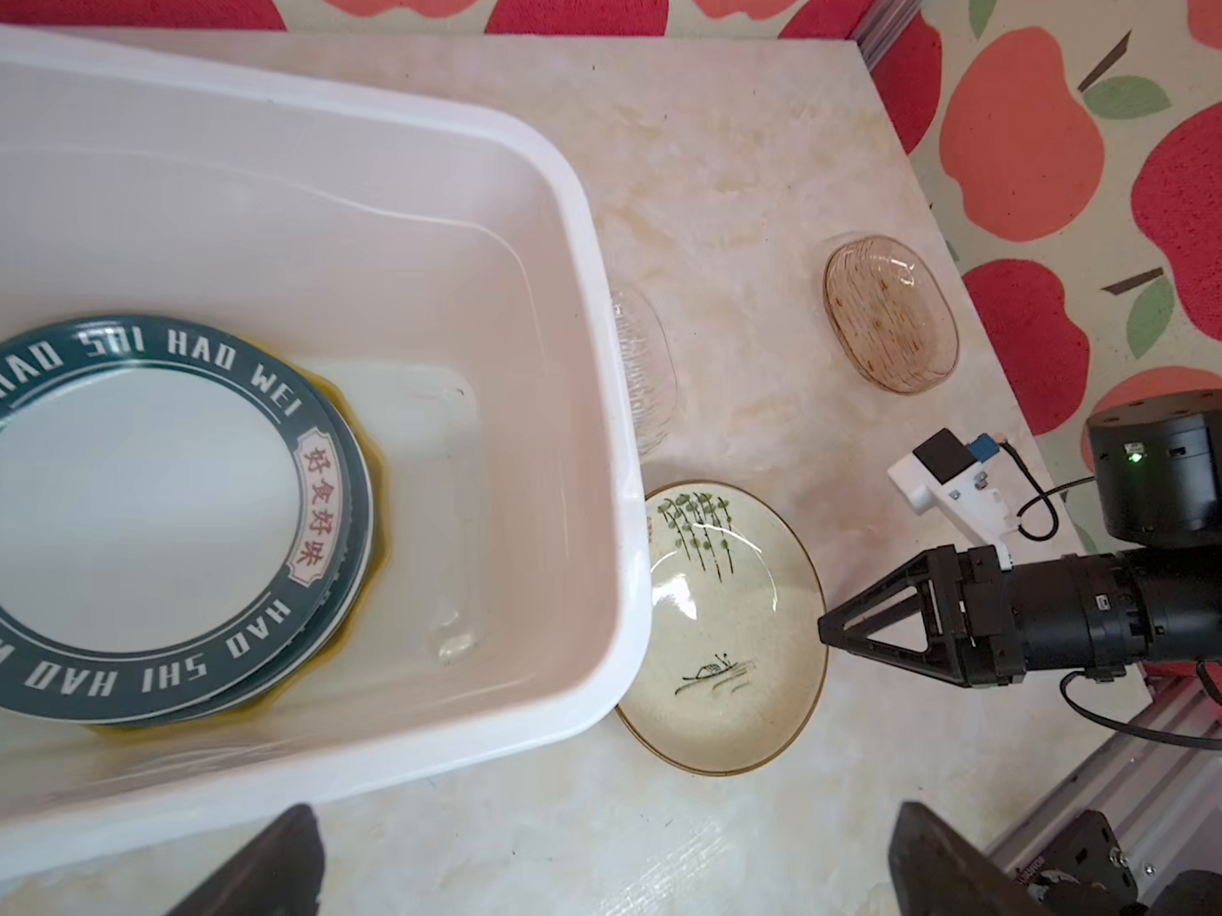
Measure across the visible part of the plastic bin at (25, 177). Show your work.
True size ≈ 23.1 cm
Edge pixels: (217, 64), (217, 827)
Apparent size = 827 - 64 = 763 px
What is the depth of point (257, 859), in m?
0.079
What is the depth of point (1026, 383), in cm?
64.4
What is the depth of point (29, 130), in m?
0.204
